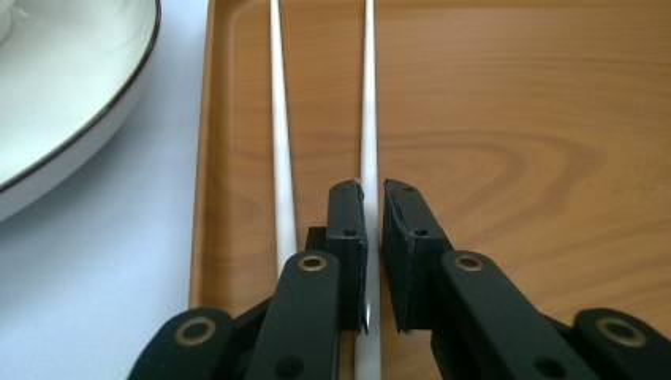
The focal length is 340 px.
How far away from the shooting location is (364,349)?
0.264 ft

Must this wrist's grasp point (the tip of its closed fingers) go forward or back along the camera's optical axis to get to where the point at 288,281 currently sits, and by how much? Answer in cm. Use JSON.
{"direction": "back", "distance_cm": 4.8}

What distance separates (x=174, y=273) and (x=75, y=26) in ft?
0.400

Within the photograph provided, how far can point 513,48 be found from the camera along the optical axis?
17.7cm

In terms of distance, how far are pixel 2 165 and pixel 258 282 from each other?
0.092 meters

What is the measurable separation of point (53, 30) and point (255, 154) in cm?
10.6

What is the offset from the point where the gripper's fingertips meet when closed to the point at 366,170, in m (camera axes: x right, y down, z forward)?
(0.002, -0.015, 0.012)

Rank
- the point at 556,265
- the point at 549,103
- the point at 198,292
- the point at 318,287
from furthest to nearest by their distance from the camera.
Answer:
the point at 549,103
the point at 556,265
the point at 198,292
the point at 318,287

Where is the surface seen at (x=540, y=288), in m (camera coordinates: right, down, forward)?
(0.066, 0.032, 0.110)

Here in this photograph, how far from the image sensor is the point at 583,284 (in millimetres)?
113

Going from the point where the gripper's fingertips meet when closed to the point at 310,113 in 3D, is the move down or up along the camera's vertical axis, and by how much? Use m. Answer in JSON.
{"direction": "up", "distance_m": 0.039}

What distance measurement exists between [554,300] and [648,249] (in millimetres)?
45

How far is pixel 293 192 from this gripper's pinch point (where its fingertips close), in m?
0.026

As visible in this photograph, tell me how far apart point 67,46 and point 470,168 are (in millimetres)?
172

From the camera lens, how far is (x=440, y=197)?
12.5cm

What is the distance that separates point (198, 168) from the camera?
0.110m

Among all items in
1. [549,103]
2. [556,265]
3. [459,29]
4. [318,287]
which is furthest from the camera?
[459,29]

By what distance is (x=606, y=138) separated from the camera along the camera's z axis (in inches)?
5.86

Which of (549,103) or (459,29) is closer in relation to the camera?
(549,103)

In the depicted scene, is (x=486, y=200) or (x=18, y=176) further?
(x=486, y=200)

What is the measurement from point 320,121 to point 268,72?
0.117ft

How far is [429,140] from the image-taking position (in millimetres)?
139

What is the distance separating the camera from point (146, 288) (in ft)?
0.336

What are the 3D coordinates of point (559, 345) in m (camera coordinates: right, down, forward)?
(0.033, 0.023, 0.050)

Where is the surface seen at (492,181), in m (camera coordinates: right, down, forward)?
(0.060, -0.003, 0.131)

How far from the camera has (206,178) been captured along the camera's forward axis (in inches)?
4.31

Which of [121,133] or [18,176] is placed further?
[121,133]
